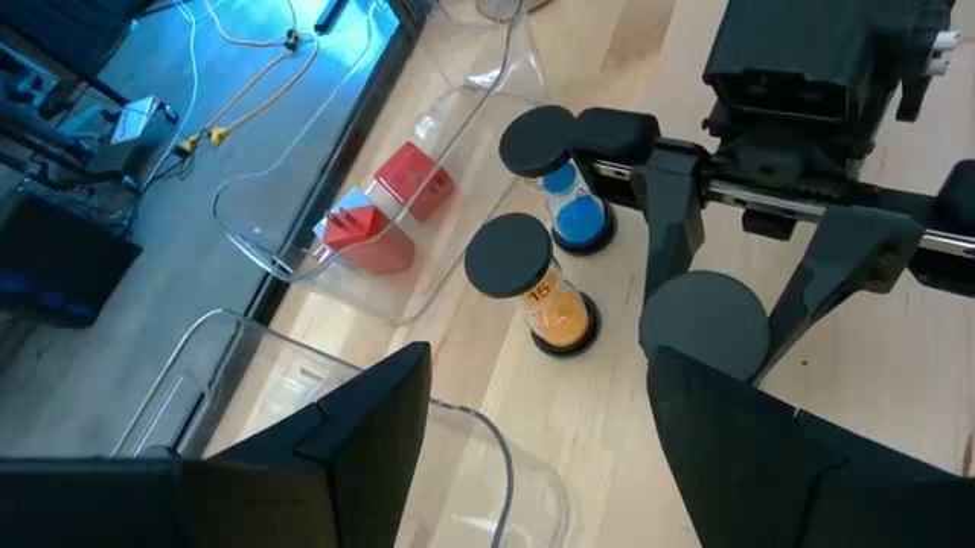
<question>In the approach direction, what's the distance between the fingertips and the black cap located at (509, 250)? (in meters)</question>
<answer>Approx. 0.141 meters.</answer>
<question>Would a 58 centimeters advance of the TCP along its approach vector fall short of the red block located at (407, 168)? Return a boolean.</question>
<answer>False</answer>
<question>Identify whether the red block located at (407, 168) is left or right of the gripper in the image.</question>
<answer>Hmm, left.</answer>
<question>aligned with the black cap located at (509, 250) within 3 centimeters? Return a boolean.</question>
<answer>True</answer>
